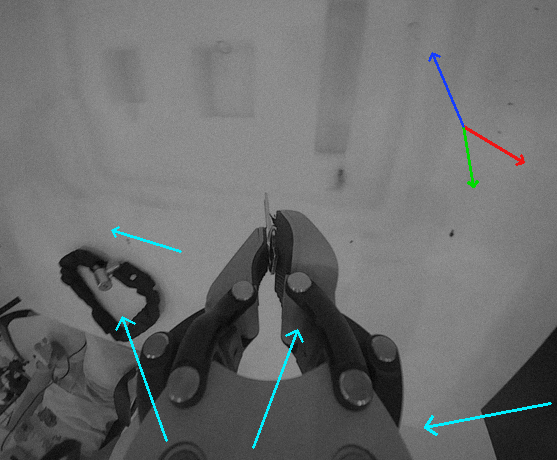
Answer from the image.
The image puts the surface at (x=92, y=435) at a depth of 71.1 cm.
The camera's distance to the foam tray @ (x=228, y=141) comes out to 18.8 cm.
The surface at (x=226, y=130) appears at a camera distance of 18.5 cm.
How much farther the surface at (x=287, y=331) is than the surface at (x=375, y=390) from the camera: 3.2 cm.
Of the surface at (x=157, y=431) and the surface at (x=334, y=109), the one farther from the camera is the surface at (x=334, y=109).
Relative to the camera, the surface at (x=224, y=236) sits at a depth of 27.9 cm.
